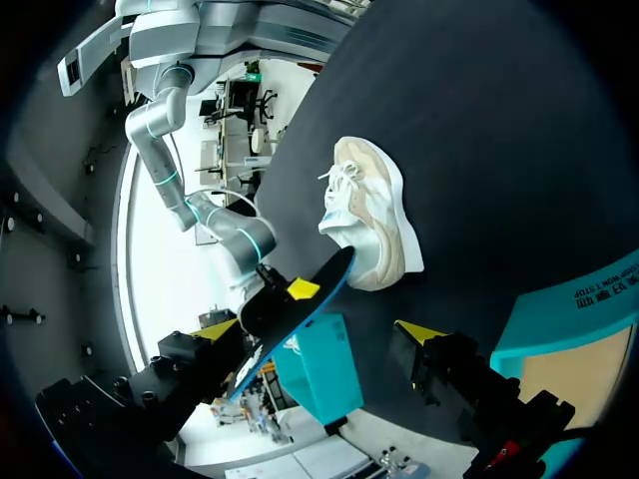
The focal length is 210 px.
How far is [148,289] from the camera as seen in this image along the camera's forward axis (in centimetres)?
239.0

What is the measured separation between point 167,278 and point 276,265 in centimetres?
267.9

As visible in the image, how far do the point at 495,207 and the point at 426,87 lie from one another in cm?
21.5

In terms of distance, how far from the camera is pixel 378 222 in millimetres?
283

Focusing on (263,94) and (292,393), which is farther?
(263,94)

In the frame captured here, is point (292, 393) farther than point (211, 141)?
No

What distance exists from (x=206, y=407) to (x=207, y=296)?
6.186 ft

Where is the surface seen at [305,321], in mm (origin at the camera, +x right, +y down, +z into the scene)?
(-14, 85, 222)

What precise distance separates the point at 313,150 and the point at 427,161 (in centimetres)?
36.5

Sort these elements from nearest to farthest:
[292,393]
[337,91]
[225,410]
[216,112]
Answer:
[337,91]
[292,393]
[225,410]
[216,112]

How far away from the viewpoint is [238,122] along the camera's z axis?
393.9 centimetres

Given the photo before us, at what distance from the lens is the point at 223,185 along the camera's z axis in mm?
3068

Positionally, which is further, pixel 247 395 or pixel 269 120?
pixel 269 120

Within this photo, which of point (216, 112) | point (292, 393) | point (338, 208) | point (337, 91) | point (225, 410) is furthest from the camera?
point (216, 112)

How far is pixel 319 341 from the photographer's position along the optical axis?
479 millimetres

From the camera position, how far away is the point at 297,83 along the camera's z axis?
218.8cm

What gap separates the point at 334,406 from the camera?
43.8 centimetres

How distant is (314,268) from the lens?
64.0 cm

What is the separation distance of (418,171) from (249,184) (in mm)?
2541

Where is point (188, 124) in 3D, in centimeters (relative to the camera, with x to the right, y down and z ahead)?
(-276.9, -257.7, 333.2)

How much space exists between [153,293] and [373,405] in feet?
10.871

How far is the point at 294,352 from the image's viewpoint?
2.582 feet

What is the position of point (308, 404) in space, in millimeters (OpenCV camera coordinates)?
(-31, 508, 530)
